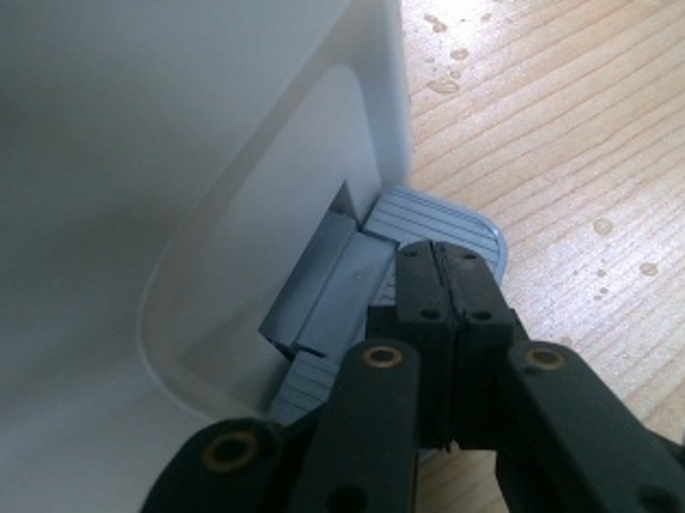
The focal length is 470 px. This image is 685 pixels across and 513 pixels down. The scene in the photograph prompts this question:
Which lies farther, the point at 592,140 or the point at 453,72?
the point at 453,72

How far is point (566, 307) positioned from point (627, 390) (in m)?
0.024

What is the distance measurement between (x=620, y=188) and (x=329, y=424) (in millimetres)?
120

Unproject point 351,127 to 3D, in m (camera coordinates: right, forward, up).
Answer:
(0.002, 0.105, 0.029)

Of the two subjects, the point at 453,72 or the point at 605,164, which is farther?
the point at 453,72

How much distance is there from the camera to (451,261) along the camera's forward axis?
0.091 m

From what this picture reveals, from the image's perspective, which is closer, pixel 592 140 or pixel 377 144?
pixel 377 144

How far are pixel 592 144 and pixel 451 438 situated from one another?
111mm

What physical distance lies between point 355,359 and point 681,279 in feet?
0.326

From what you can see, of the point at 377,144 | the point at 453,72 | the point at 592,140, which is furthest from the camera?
the point at 453,72

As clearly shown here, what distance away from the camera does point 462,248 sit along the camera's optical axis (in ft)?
0.314

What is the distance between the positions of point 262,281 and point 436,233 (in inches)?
1.61

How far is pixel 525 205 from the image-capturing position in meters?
0.137

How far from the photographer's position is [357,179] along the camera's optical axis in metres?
0.120

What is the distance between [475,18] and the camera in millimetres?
185

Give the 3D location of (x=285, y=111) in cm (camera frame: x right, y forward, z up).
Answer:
(-0.9, 8.0, 2.4)

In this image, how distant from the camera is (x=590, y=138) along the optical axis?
14.4cm

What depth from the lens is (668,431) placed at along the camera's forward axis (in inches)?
3.90

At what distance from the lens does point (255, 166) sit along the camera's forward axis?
0.079m

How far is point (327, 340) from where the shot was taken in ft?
0.319

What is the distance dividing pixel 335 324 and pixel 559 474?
2.17 inches

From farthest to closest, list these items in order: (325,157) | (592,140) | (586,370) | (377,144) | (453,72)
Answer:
(453,72) > (592,140) > (377,144) > (325,157) > (586,370)

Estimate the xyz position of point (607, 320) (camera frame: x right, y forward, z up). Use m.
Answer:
(0.068, 0.114, -0.016)
